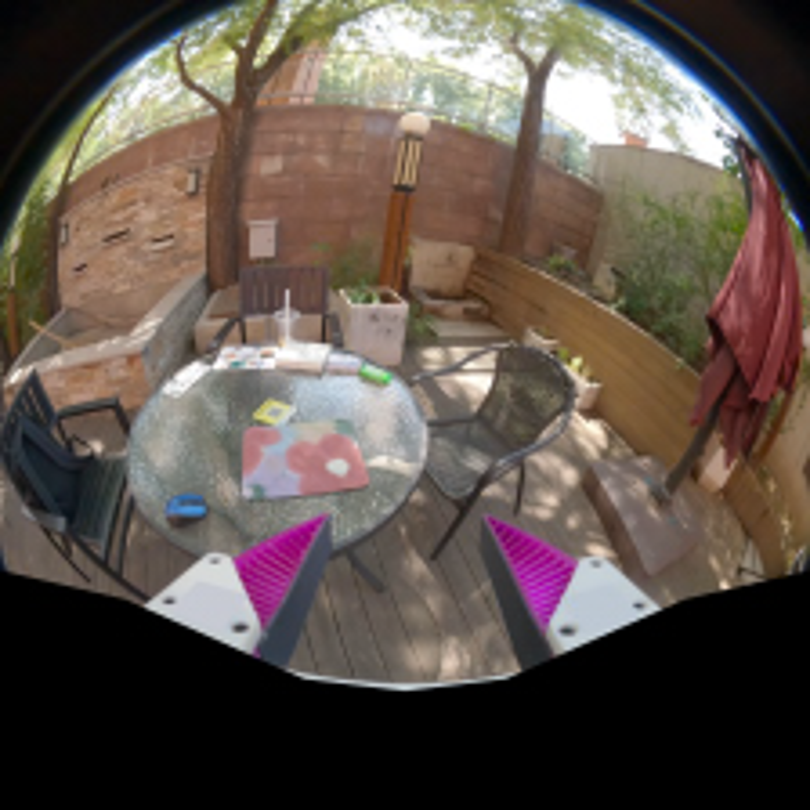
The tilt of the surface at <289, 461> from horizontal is 2 deg.
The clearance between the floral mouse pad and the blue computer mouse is 83 mm.
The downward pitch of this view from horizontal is 36 deg.
